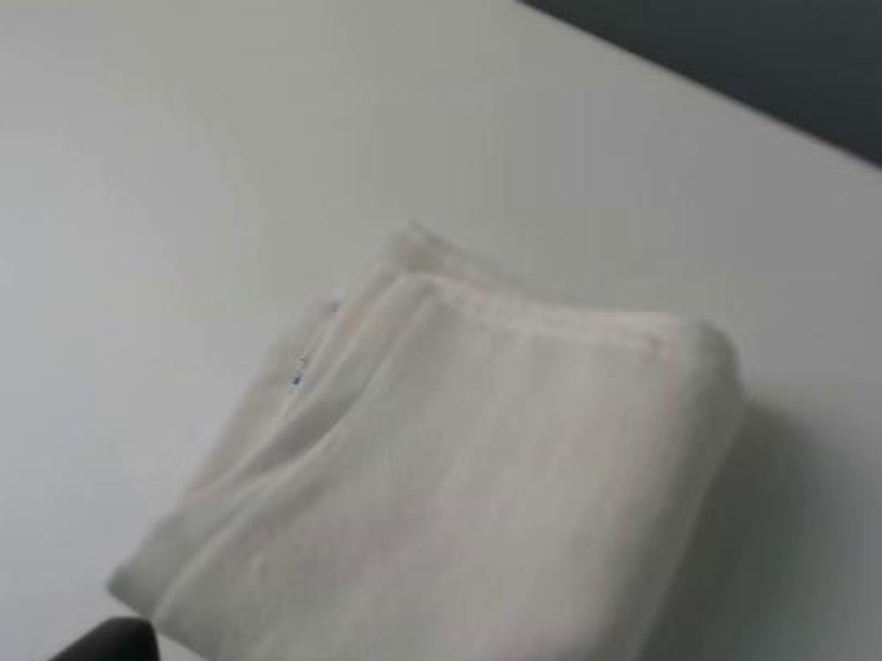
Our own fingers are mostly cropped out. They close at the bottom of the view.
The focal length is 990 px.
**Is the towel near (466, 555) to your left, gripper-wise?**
Yes

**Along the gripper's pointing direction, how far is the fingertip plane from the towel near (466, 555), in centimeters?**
19.7 centimeters

